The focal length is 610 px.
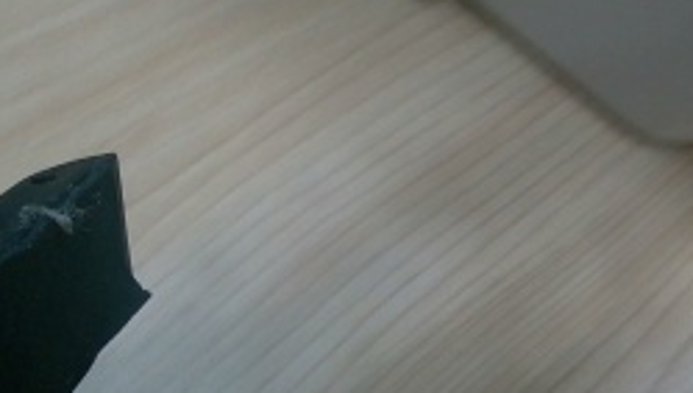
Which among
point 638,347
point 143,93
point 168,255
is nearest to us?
point 638,347

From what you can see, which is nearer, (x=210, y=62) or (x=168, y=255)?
(x=168, y=255)

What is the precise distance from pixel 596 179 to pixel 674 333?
1.69 inches

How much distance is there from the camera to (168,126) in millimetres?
179

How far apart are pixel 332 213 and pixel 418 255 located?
0.03 meters

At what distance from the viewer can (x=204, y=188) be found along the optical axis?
16.8 centimetres

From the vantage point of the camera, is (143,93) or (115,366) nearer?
(115,366)

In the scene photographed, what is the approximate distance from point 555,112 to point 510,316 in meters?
0.06

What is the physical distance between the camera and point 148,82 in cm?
18.8

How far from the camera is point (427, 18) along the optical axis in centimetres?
19.3

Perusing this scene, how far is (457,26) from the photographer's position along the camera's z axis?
0.19 m

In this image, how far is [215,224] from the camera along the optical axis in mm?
162

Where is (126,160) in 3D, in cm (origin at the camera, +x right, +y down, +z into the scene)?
(-6.3, -1.1, 17.4)

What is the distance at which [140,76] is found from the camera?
7.46 inches

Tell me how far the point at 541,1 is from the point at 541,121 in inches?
1.32

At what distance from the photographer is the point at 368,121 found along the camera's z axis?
6.90 inches

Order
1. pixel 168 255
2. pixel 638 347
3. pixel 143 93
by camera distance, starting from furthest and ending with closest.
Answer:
pixel 143 93 > pixel 168 255 > pixel 638 347

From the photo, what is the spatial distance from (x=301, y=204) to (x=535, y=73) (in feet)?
0.27

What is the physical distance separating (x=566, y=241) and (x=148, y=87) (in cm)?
13.0

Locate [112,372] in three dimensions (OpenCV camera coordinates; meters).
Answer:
(-0.054, 0.041, 0.145)

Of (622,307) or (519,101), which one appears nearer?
(622,307)

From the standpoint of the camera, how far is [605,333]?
0.14 metres

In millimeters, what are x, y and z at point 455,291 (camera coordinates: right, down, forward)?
(27, 23, 149)
